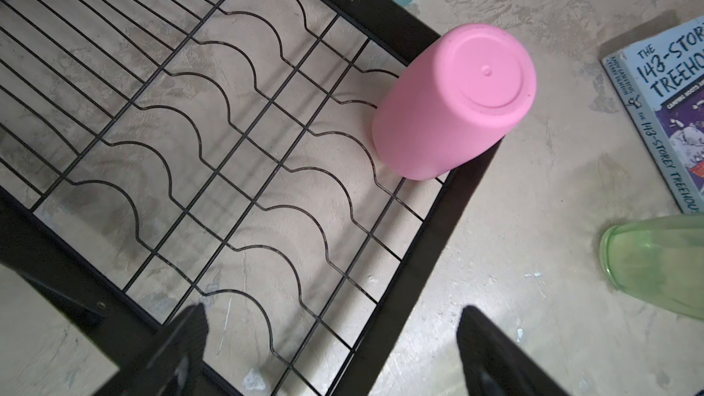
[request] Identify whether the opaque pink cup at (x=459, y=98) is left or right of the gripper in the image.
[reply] Right, I think.
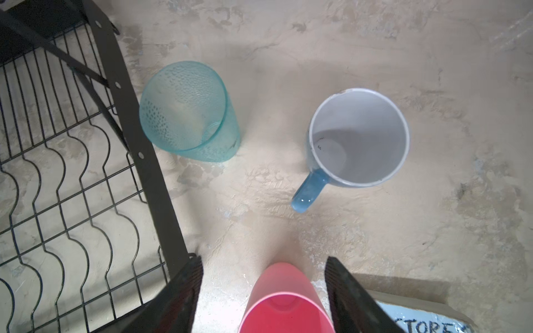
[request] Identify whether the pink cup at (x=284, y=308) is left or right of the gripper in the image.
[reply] Right, I think.
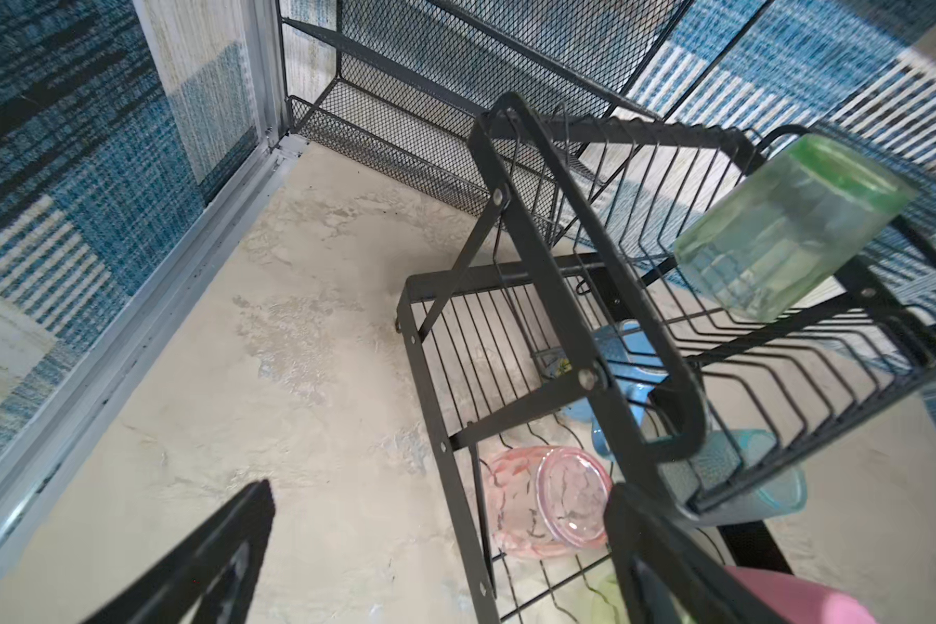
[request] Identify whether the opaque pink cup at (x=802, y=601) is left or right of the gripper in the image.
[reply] Right, I think.
